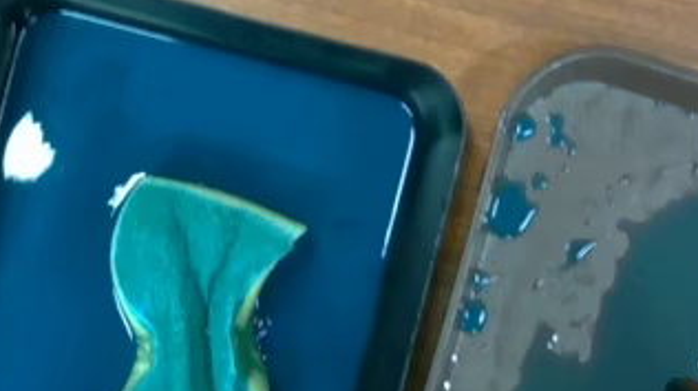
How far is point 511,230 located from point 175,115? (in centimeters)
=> around 15.2 centimeters
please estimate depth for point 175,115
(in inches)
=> around 11.5 inches
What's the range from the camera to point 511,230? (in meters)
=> around 0.318 meters
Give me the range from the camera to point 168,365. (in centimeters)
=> around 26.8 centimeters
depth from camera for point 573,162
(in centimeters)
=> around 32.1 centimeters
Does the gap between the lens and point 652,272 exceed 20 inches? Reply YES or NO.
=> NO
